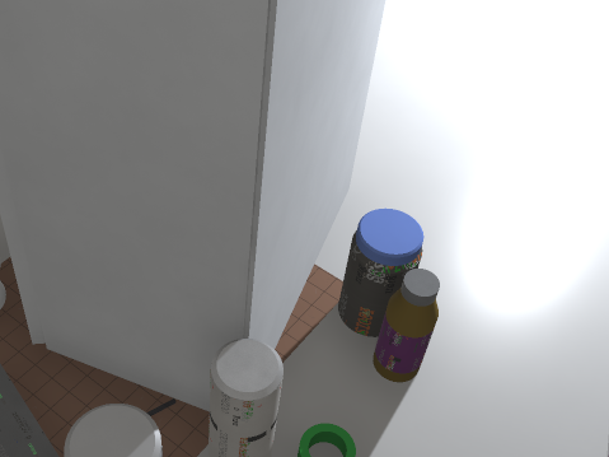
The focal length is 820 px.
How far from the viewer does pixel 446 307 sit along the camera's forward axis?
0.826 metres

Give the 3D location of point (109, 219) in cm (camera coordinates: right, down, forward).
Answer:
(-13.8, -0.6, 57.8)

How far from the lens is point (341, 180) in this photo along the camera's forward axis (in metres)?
0.843

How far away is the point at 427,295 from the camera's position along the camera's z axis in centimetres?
67.9

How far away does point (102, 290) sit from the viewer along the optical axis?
2.117 feet

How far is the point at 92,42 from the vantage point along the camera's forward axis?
469 millimetres

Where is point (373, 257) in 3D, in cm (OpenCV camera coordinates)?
(5.9, 2.5, 71.1)

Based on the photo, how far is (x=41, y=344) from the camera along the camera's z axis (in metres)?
0.747

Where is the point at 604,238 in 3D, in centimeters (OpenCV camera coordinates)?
(32.5, 1.1, 91.3)

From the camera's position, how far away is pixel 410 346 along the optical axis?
0.718 metres

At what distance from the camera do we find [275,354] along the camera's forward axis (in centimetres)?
60.7

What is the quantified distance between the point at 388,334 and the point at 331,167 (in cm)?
15.8

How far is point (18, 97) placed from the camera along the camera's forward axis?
52.3cm
